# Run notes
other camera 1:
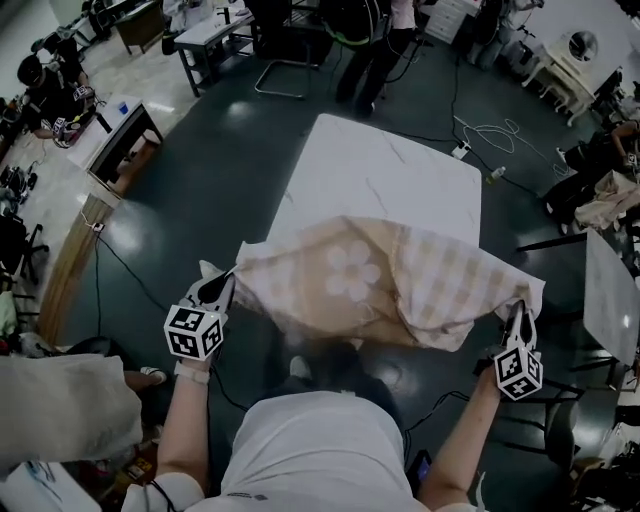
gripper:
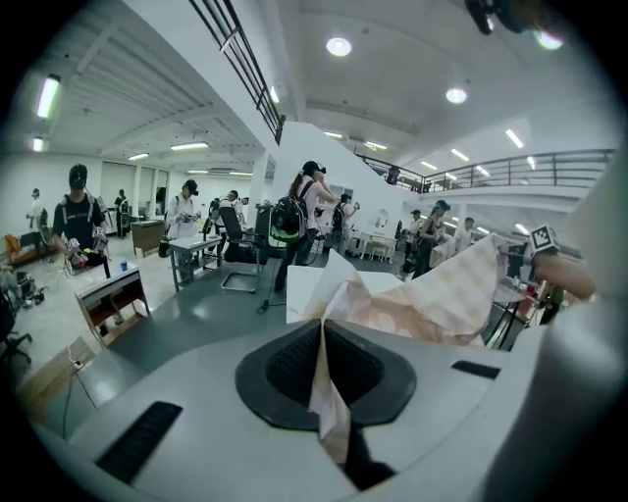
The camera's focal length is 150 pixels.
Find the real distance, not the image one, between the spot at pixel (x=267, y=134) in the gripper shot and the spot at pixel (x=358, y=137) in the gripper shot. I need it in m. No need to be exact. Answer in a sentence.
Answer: The direct distance between the spot at pixel (x=267, y=134) in the gripper shot and the spot at pixel (x=358, y=137) in the gripper shot works out to 6.5 m.
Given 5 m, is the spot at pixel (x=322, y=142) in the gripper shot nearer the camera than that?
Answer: yes
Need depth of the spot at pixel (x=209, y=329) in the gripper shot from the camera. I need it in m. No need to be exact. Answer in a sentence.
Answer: Measured from the camera, the spot at pixel (x=209, y=329) in the gripper shot is 1.0 m away.
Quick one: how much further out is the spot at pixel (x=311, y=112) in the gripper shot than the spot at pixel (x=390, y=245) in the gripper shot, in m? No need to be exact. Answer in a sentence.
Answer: Depth-wise, the spot at pixel (x=311, y=112) in the gripper shot exceeds the spot at pixel (x=390, y=245) in the gripper shot by 1.3 m.
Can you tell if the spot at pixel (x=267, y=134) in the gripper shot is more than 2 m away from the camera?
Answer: yes
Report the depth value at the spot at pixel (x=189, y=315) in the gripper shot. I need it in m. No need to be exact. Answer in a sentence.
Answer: The estimated depth of the spot at pixel (x=189, y=315) in the gripper shot from the camera is 1.1 m.
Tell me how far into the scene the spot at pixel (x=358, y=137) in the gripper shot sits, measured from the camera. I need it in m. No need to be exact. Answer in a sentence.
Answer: The distance between the camera and the spot at pixel (x=358, y=137) in the gripper shot comes out to 6.9 m.
